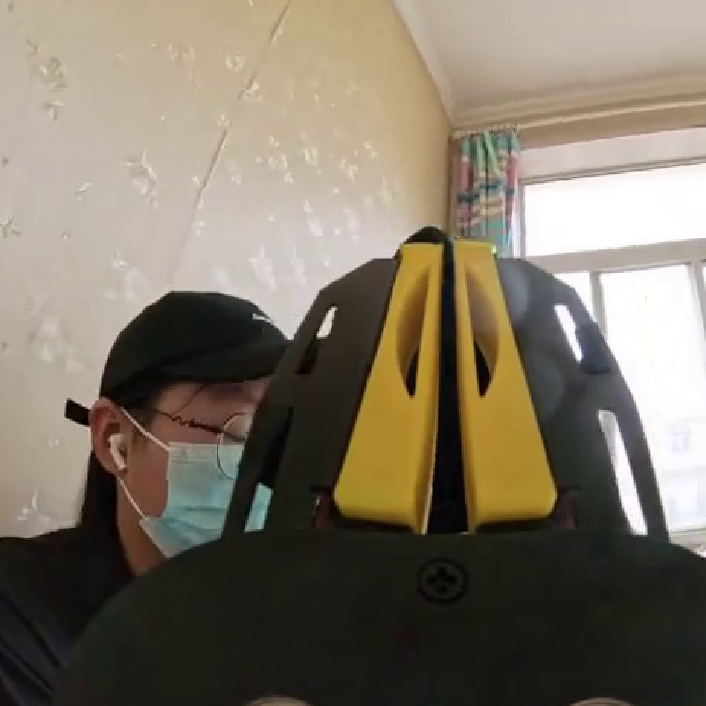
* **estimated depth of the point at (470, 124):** 2.05 m
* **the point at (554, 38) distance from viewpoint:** 1.56 m
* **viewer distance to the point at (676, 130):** 1.50 m
